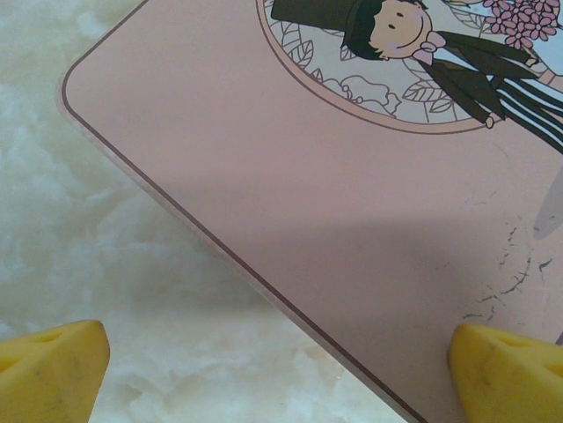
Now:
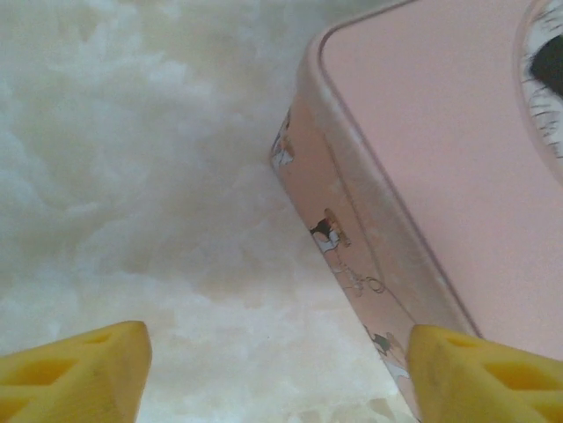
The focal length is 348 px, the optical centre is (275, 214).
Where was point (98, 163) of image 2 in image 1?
[105, 158]
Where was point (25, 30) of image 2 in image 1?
[41, 68]
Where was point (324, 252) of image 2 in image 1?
hidden
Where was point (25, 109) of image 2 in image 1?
[48, 128]
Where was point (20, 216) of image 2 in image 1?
[53, 210]
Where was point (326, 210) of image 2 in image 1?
moved
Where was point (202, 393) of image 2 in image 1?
[213, 337]
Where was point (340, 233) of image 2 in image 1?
moved
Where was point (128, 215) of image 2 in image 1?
[134, 195]
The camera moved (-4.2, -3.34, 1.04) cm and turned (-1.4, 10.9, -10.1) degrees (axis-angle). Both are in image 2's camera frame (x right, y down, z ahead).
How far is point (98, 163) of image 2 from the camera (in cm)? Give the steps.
In image 1: (105, 158)
Lens distortion: small
With the camera's turn undone = (105, 158) rotated by (1.4, -10.9, 10.1) degrees = (28, 103)
Disparity in x = 28 − 98 = -70 px
Pixels from centre = 28 − 275 = -247 px
Depth = (focal length × move right − pixels from centre × move ahead) / disparity = (348 × (-4.2) − (-247) × 1.04) / (-70) = (-1461.6 − (-256.88)) / (-70) = -1204.72 / (-70) = 17.2 cm
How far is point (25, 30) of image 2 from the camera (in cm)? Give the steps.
In image 1: (41, 68)
Lens distortion: small
With the camera's turn undone = (41, 68) rotated by (1.4, -10.9, 10.1) degrees = (-37, -19)
Disparity in x = -37 − 25 = -62 px
Pixels from centre = -37 − 275 = -312 px
Depth = (focal length × move right − pixels from centre × move ahead) / disparity = (348 × (-4.2) − (-312) × 1.04) / (-62) = (-1461.6 − (-324.48)) / (-62) = -1137.12 / (-62) = 18.3 cm
